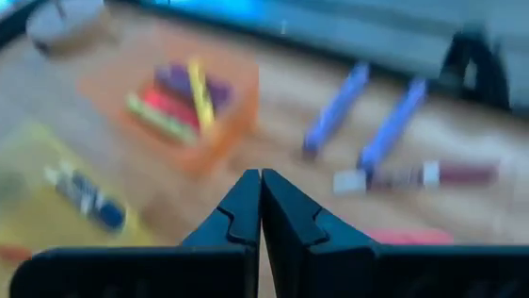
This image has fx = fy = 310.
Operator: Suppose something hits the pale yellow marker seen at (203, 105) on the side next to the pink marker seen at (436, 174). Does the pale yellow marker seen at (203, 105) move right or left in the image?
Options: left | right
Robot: left
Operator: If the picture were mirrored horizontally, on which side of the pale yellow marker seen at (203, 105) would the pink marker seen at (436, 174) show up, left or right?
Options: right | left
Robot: left
